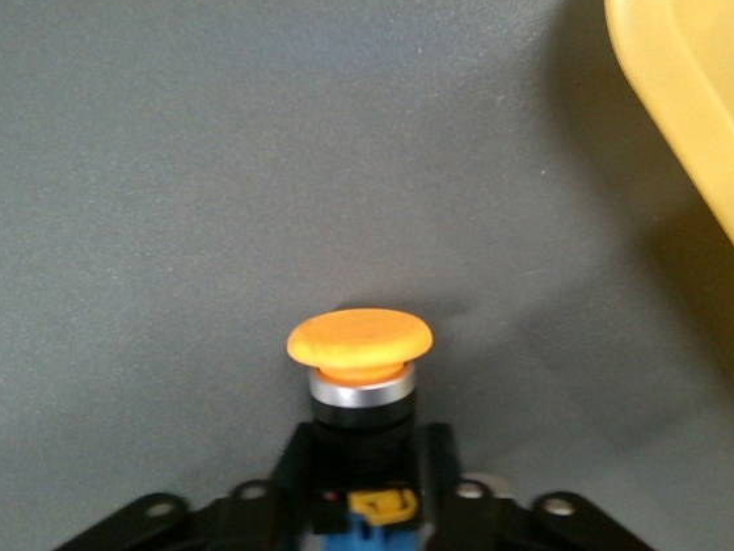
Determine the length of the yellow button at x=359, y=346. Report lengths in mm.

38 mm

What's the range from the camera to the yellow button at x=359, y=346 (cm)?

12.9 cm

